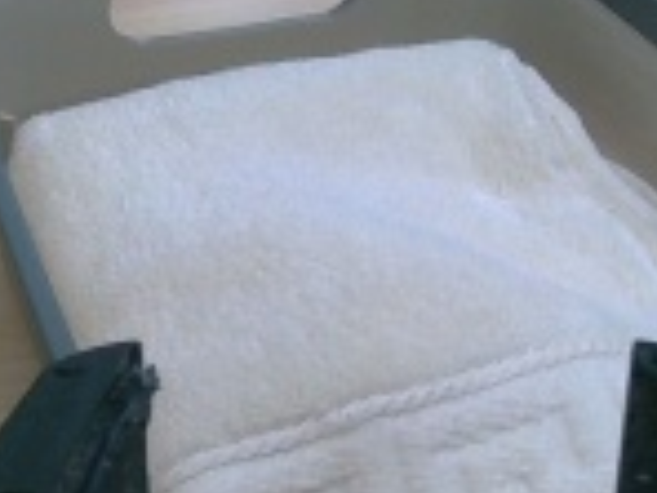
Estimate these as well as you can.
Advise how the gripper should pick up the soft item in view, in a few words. Pinch the folded layers together and lift slowly
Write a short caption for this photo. Folded white towel in a grey bin
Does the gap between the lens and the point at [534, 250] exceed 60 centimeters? No
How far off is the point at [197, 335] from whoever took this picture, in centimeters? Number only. 19.8
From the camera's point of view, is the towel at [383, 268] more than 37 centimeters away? No
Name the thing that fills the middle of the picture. A folded white towel
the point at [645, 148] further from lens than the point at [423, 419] Yes
